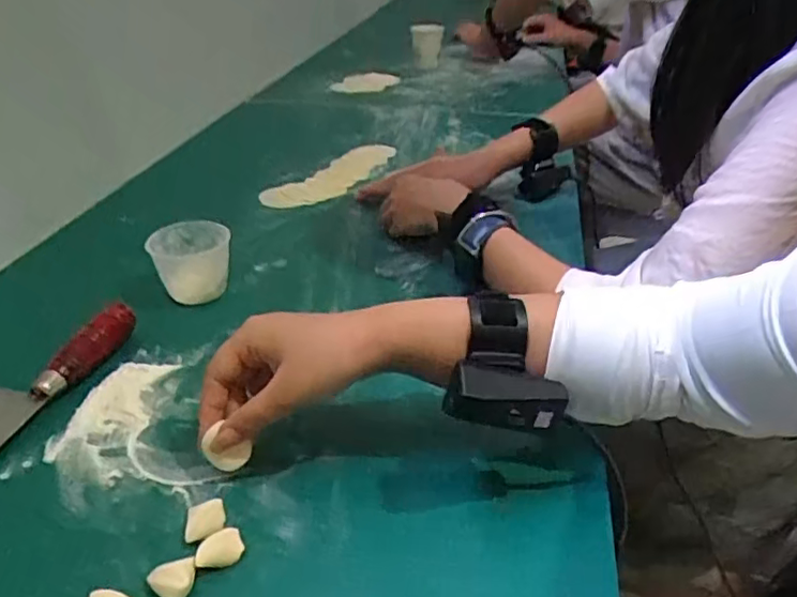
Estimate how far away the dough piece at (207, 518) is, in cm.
38.8
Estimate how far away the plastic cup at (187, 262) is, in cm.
60.5
